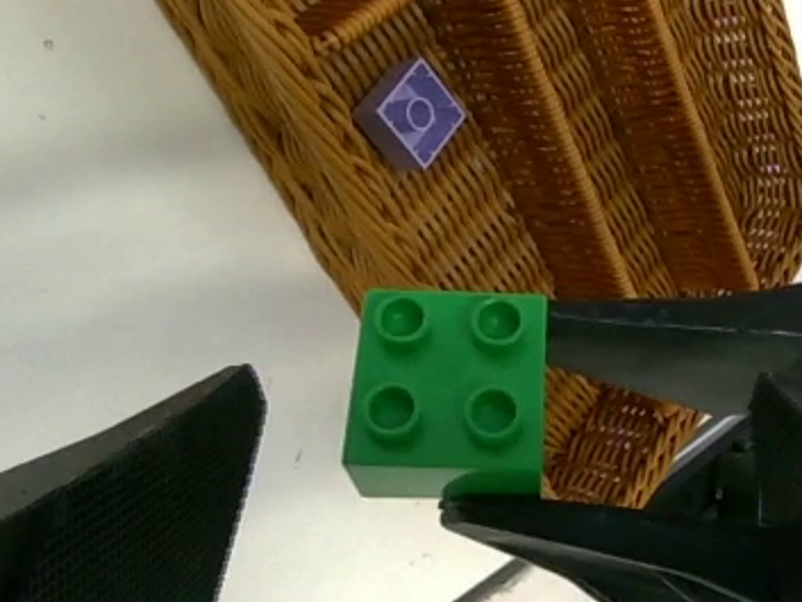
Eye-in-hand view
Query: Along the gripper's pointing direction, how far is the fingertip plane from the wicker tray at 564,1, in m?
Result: 0.303
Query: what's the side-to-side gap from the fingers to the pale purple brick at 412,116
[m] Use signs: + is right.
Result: -0.047
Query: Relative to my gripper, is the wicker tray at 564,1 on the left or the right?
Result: right
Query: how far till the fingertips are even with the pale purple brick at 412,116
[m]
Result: 0.196
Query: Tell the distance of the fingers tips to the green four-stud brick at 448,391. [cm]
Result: 0.9
